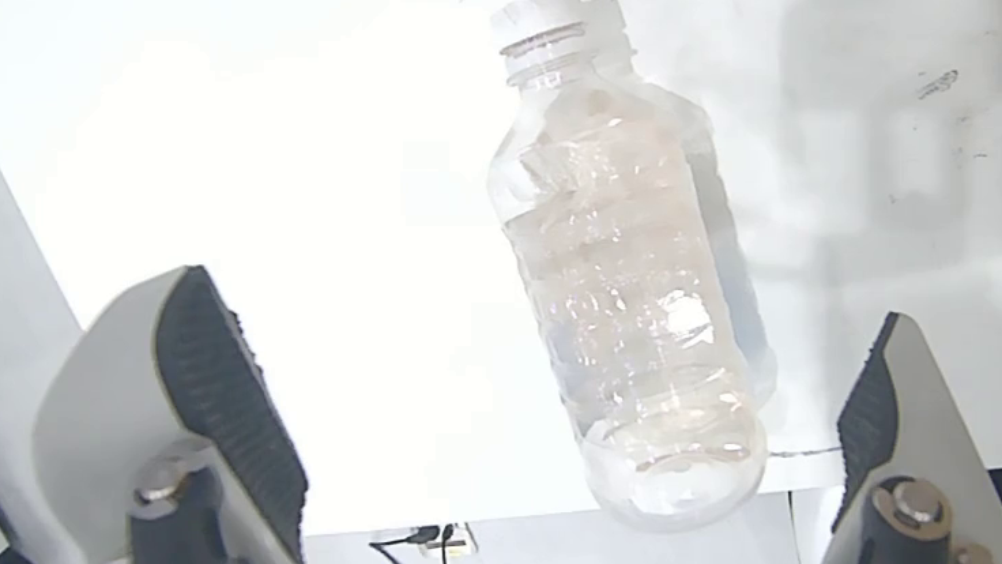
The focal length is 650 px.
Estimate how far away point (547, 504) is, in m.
0.311
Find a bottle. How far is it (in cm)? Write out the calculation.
Pixel: (588, 173)
Opposite edges: (525, 286), (707, 234)
Apparent span = √((707 - 525)² + (286 - 234)²) = 189 px
Actual span ≈ 6.2 cm
Distance from the camera = focal length × actual span / apparent span = 650 × 6.2 / 189 = 21.3 cm
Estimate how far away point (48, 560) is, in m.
1.605
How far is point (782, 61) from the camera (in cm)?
22.0
